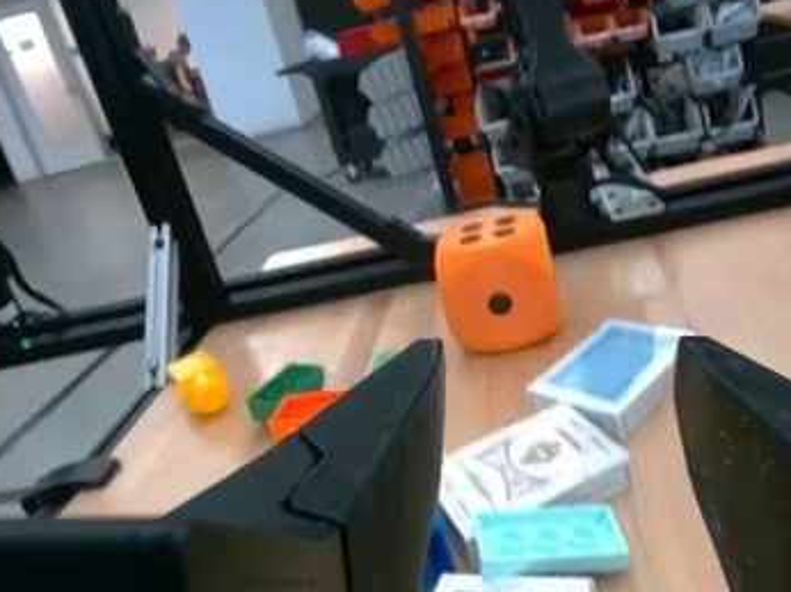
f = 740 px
the smaller blue brick at pixel (556, 540) is the destination; in depth from the camera, the green brick at pixel (302, 376) goes closer
The direction the smaller blue brick at pixel (556, 540) must move sideways to be horizontally centred in the image is left.
With the green brick at pixel (302, 376) as the reference, the smaller blue brick at pixel (556, 540) lies to the right in the picture.
